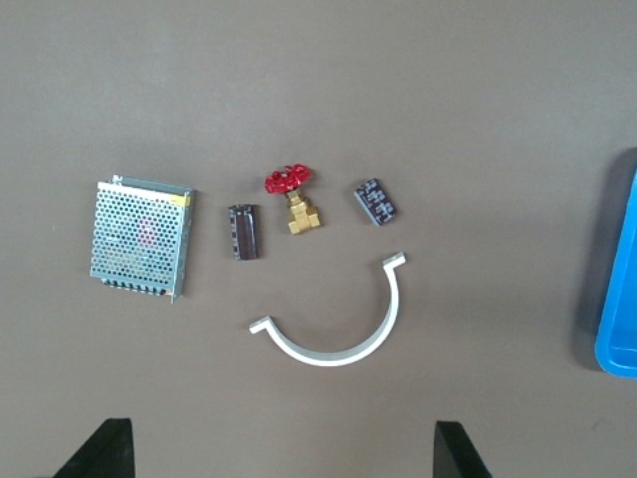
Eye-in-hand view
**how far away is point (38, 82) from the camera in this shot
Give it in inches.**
Approximately 23.0 inches.

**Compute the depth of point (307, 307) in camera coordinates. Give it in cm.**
Somewhere near 61.5 centimeters.

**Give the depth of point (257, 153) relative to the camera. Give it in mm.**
Maybe 588 millimeters.

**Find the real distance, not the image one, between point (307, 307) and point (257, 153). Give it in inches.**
They're about 7.5 inches apart.

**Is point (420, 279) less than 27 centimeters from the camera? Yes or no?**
no

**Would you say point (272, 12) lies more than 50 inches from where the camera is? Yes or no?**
no

